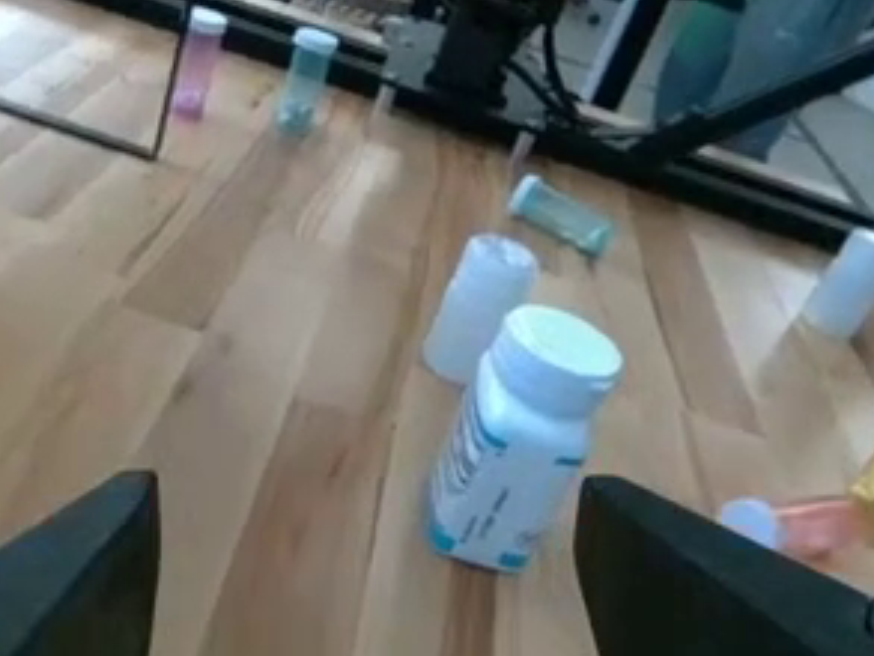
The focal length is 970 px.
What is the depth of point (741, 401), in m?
0.488
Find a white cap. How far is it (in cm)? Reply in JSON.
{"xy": [553, 356], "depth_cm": 29.9}
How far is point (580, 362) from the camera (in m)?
0.299
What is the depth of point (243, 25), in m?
0.743
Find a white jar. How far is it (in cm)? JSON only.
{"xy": [514, 454], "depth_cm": 30.6}
